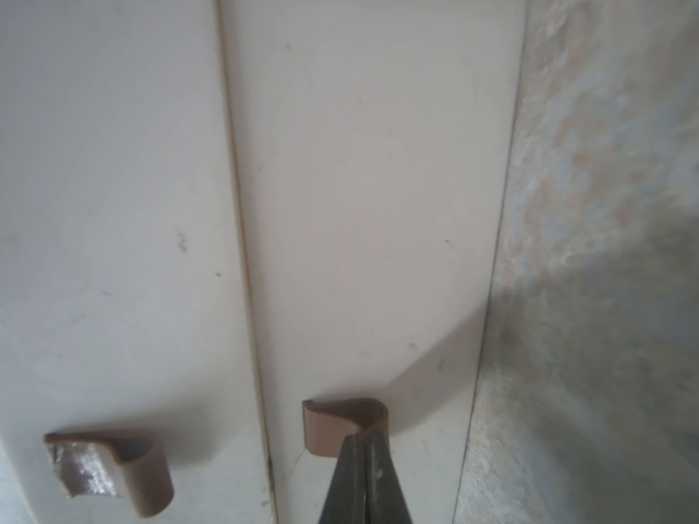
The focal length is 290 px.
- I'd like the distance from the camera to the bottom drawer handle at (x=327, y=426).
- approx. 4 inches
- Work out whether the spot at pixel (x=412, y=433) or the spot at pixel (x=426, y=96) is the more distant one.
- the spot at pixel (x=412, y=433)
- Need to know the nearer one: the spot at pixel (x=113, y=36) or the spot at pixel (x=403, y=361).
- the spot at pixel (x=113, y=36)
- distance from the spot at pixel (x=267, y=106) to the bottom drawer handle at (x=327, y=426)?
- approx. 4 inches
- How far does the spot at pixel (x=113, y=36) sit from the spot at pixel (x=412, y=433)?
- approx. 5 inches
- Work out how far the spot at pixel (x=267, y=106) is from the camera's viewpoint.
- approx. 3 inches
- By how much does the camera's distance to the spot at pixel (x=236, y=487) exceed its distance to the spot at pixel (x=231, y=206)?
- approx. 1 inch
